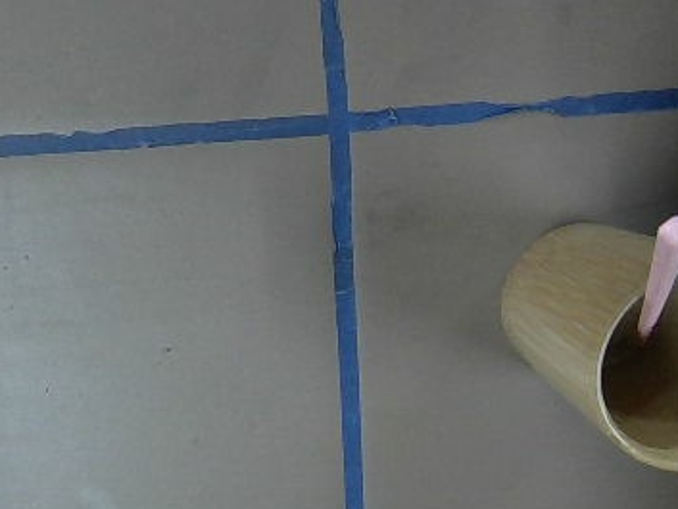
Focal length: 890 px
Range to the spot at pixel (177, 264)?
17.6 in
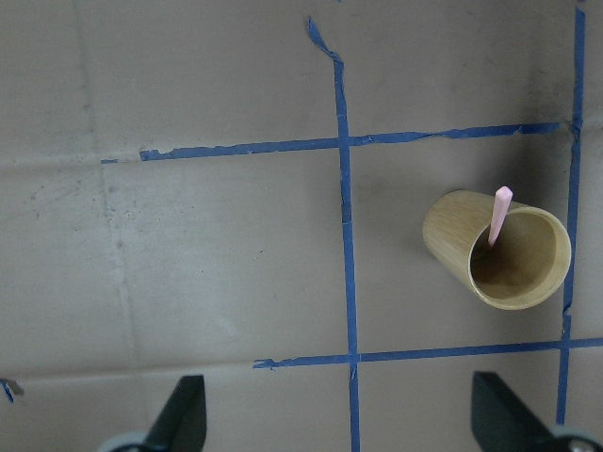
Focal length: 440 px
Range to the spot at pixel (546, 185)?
17.8 in
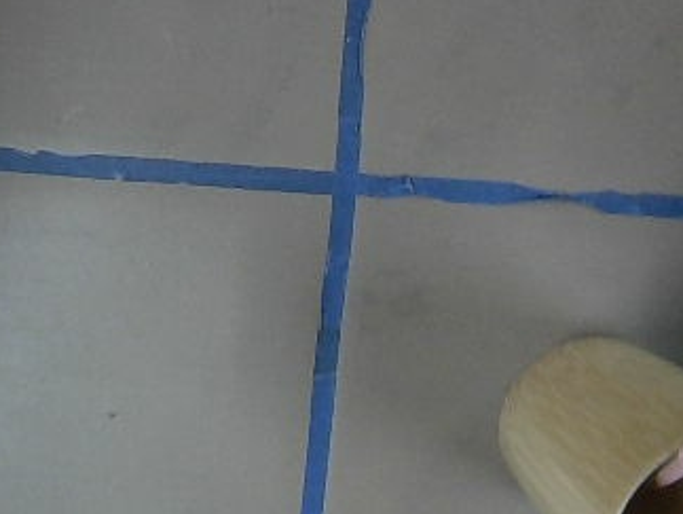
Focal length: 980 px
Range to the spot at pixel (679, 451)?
12.4 in
